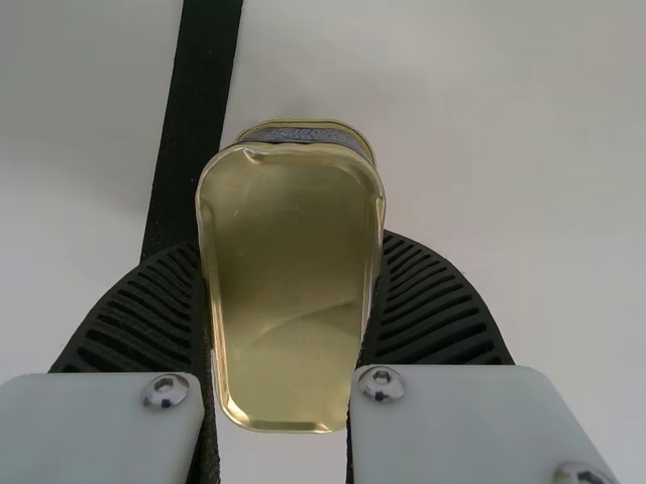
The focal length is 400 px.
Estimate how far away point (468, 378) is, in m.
0.065
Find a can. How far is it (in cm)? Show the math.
Pixel: (290, 199)
Opposite edges: (204, 276), (375, 276)
Size in the image = 375 - 204 = 171 px
Real size: about 4.4 cm
Depth = focal length * real size / size in the image = 400 * 4.4 / 171 = 10.3 cm
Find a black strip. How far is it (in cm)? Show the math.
Pixel: (207, 39)
Opposite edges: (164, 125), (220, 134)
Size in the image = sqrt((220 - 164)^2 + (134 - 125)^2) = 57 px
Real size: about 2.4 cm
Depth = focal length * real size / size in the image = 400 * 2.4 / 57 = 16.8 cm
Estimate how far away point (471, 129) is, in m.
0.191
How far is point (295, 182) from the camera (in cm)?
9.4
